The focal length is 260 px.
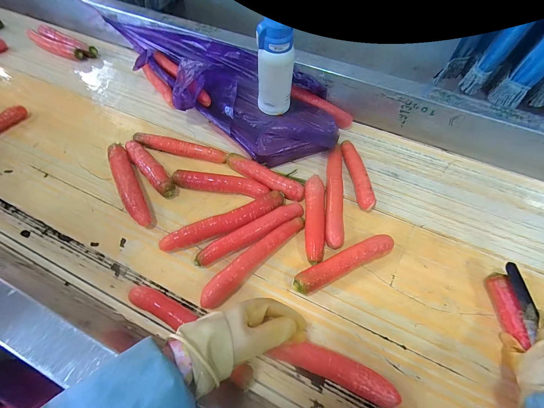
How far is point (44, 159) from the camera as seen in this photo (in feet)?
2.105

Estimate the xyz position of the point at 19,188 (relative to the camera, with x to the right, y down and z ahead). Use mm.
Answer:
(-588, -35, 599)

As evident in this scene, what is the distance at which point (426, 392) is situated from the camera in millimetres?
394

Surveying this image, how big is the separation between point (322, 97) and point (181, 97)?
0.374 metres

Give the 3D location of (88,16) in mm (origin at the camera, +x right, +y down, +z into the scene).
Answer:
(-671, -684, 938)

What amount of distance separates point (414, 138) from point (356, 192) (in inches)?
10.30

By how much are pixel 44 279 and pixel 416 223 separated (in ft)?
2.396

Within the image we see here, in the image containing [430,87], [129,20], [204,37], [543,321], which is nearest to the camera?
[543,321]

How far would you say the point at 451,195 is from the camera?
59.2 centimetres

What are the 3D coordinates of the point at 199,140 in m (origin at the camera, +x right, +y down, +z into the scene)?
(-0.193, -0.170, 0.686)

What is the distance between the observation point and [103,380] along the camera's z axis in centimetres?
24.8

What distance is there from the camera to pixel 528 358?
0.369 metres

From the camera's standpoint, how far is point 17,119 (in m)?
0.718

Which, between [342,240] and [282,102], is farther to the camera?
[282,102]

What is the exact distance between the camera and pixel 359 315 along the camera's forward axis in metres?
0.455

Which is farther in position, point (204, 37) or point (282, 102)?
point (204, 37)

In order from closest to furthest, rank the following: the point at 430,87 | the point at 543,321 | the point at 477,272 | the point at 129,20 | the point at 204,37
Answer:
the point at 543,321 → the point at 477,272 → the point at 430,87 → the point at 204,37 → the point at 129,20

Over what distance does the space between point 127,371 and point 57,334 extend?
152mm

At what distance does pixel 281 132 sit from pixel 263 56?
161 mm

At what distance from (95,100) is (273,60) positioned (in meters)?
0.570

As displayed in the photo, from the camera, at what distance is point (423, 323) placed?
17.70 inches

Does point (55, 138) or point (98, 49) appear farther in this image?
point (98, 49)

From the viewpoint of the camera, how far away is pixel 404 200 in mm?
593
